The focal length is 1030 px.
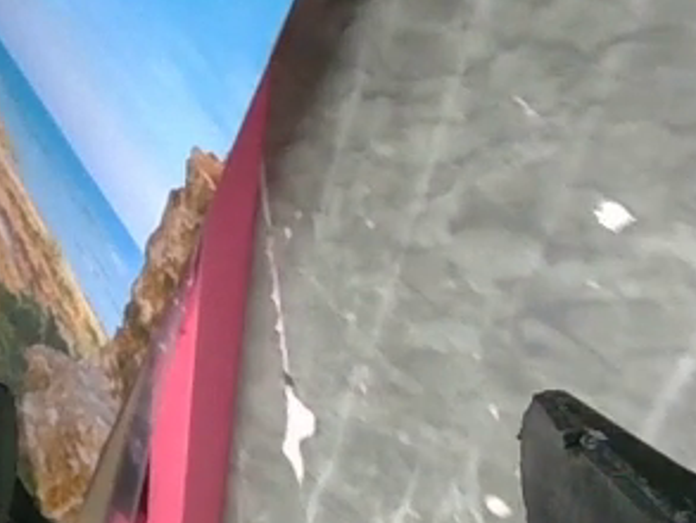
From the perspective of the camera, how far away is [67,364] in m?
0.39

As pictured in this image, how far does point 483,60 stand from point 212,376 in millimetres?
160

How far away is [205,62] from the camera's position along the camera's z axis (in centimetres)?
25.6

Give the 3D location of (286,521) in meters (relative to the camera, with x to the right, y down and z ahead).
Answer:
(-0.022, 0.091, 0.360)

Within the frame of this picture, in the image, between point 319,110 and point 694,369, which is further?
point 319,110

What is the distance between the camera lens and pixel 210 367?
1.114 feet

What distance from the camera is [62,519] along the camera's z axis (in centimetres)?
44.6

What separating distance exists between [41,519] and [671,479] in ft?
1.54

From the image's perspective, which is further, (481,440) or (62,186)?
(62,186)

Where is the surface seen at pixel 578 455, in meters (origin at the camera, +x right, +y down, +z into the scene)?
(0.026, 0.022, 0.117)

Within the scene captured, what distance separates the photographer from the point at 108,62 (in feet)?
0.96

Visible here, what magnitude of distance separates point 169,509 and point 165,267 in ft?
0.40

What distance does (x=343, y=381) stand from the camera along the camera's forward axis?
30.6 centimetres

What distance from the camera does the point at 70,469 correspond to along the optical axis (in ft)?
1.37

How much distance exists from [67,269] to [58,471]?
0.362 ft

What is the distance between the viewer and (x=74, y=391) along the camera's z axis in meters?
0.39

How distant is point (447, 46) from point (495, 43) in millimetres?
14

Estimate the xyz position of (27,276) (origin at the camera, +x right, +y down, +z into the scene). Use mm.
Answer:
(-124, 6, 393)

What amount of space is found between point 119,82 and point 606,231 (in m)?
0.15

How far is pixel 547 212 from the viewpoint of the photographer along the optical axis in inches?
9.04

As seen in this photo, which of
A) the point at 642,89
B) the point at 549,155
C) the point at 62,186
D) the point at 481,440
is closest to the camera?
the point at 642,89

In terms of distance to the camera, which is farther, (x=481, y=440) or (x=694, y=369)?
(x=481, y=440)

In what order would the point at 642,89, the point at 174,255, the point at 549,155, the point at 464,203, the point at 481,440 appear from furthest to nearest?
the point at 174,255, the point at 481,440, the point at 464,203, the point at 549,155, the point at 642,89
